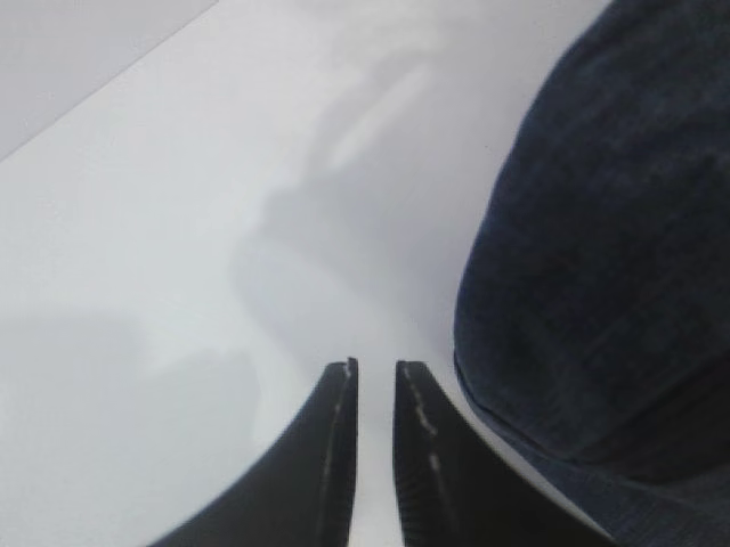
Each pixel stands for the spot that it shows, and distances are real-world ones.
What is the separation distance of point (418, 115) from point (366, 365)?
0.404ft

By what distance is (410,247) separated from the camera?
0.773ft

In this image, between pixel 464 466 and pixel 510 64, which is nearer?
pixel 464 466

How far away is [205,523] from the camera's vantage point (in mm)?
66

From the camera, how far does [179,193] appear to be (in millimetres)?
281

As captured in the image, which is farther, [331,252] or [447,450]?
[331,252]

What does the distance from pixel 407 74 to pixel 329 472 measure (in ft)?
0.78

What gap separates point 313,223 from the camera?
0.25m

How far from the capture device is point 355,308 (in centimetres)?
23.0

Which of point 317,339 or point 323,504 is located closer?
point 323,504

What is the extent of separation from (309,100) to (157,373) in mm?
151

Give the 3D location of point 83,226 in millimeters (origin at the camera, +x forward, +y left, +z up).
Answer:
(286, 142, 14)

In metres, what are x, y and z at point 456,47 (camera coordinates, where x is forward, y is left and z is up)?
(0.282, -0.046, 0.104)

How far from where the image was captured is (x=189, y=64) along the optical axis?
32.4 centimetres

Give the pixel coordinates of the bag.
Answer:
(605, 228)

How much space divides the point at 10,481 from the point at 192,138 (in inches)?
6.94

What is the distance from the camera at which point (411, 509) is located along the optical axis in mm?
93

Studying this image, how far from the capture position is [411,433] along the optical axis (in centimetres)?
9.1
